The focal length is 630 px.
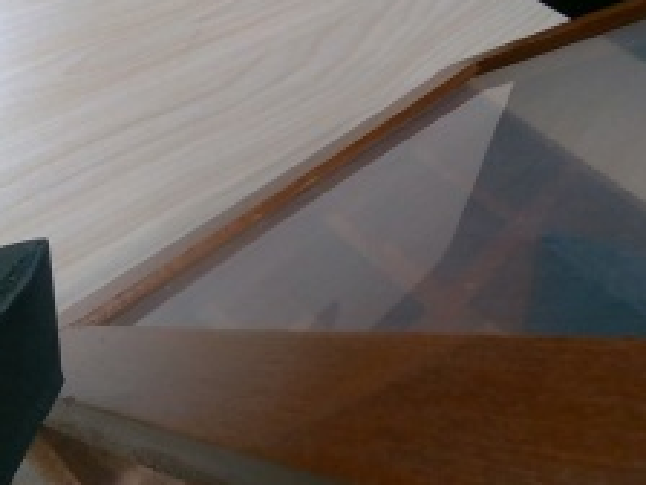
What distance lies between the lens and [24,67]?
0.30 m

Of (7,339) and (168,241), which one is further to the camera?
(168,241)

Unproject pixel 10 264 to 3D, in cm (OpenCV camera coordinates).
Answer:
(-4.3, 0.3, 8.1)

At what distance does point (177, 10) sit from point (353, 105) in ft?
0.42

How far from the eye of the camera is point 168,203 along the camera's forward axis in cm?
27.9

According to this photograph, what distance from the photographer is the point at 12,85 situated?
295mm

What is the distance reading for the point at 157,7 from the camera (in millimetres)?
375

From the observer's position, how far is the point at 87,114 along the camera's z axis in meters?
0.30

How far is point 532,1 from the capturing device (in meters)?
0.54

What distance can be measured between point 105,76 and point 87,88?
0.046 ft

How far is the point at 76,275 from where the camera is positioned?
9.44 inches

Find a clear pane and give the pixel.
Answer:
(514, 220)

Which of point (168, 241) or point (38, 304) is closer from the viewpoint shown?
point (38, 304)

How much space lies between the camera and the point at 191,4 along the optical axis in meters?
0.39

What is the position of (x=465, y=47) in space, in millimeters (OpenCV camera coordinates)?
(98, -137, 454)

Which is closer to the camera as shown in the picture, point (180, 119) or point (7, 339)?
point (7, 339)

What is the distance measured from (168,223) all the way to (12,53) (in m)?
0.14
